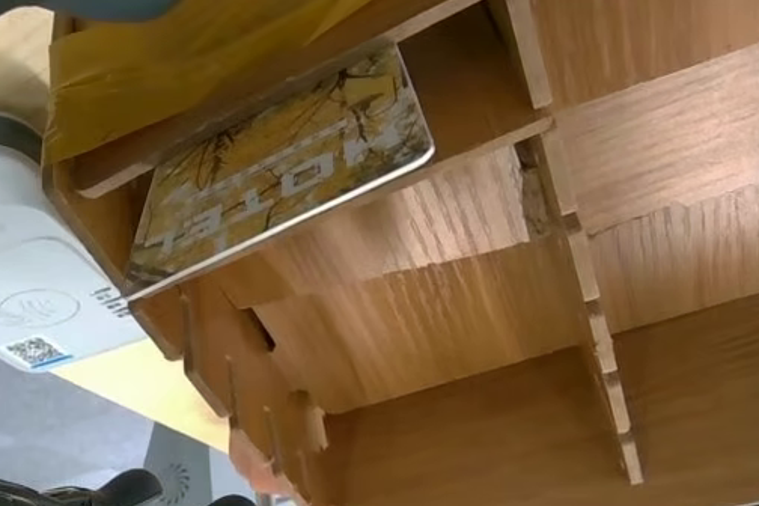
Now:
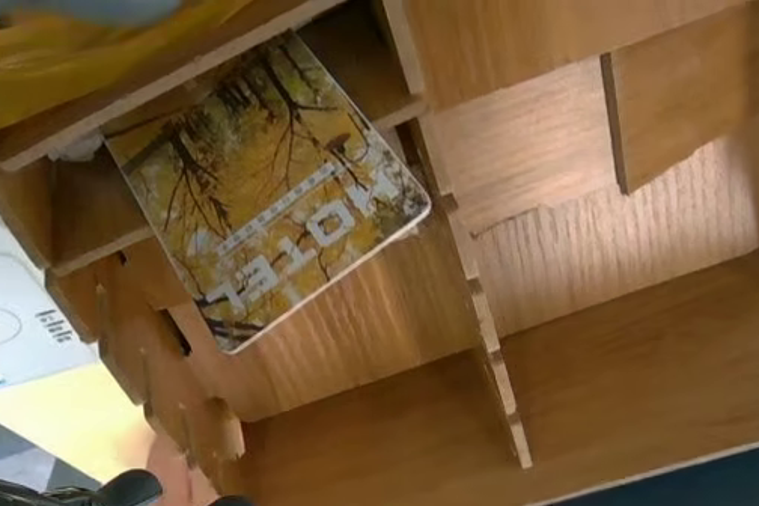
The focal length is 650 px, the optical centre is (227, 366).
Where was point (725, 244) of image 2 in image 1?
out of view
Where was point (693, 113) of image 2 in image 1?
out of view
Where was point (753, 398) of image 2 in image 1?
out of view
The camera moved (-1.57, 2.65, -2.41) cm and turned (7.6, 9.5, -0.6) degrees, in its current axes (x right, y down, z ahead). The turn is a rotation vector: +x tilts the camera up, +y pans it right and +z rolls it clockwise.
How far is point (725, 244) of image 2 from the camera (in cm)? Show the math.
Same point in image 1: out of view, so can't triangulate
Estimated depth: about 22.1 cm
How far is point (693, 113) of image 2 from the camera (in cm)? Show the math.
Same point in image 1: out of view, so can't triangulate
Estimated depth: about 18.3 cm
